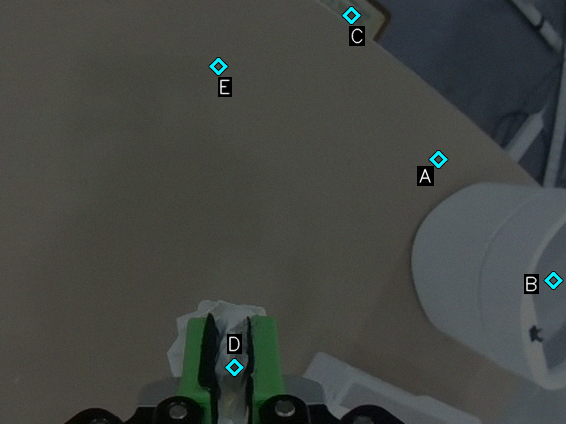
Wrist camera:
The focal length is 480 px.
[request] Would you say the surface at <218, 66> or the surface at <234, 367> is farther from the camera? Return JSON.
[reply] {"estimate": "surface at <218, 66>"}
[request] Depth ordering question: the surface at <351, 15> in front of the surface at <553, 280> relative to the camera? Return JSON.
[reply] {"estimate": false}
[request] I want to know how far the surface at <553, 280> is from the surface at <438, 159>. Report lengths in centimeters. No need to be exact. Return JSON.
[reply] {"estimate_cm": 16}
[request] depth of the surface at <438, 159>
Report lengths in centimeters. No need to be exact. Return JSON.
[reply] {"estimate_cm": 40}
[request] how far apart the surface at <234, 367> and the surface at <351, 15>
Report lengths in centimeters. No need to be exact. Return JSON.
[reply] {"estimate_cm": 117}
